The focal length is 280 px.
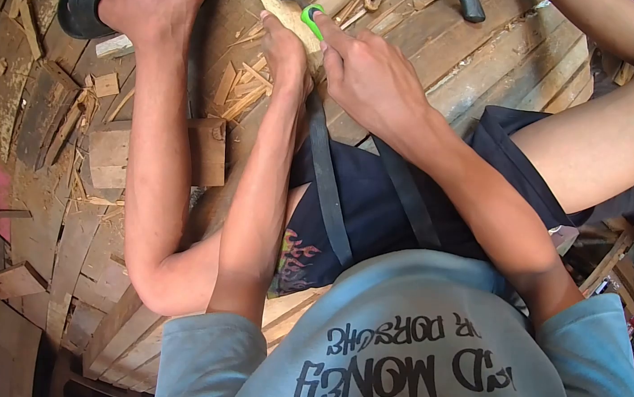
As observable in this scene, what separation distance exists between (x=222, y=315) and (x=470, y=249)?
0.923 ft

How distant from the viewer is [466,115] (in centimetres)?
42.7

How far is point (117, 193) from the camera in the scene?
0.447 meters

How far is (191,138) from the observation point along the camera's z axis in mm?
394

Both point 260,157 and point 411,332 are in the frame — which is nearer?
point 411,332

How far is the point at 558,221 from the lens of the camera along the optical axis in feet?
0.803

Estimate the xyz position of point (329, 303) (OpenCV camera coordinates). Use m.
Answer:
(0.010, 0.088, 0.220)

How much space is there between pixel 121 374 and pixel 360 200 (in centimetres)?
117.3

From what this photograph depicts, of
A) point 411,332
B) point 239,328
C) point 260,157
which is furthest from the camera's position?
point 260,157

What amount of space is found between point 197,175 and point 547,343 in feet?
1.674

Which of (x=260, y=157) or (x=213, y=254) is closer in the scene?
(x=260, y=157)

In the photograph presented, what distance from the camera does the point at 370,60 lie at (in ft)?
0.684

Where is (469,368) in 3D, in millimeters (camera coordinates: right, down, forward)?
(97, 112, 134)

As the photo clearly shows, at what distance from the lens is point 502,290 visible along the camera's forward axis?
0.927 feet

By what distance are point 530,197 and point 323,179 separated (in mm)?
267

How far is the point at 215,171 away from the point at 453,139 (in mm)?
361

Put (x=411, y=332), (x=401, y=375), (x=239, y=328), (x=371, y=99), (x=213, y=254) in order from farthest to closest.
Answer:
1. (x=213, y=254)
2. (x=239, y=328)
3. (x=371, y=99)
4. (x=411, y=332)
5. (x=401, y=375)

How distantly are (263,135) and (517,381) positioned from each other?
338 millimetres

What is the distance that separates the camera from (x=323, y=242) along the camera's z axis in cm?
35.1

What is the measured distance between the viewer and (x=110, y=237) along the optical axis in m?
0.501

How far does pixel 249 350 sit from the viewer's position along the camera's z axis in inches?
8.96

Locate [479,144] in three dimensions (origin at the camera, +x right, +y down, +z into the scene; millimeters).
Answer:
(211, -70, 309)
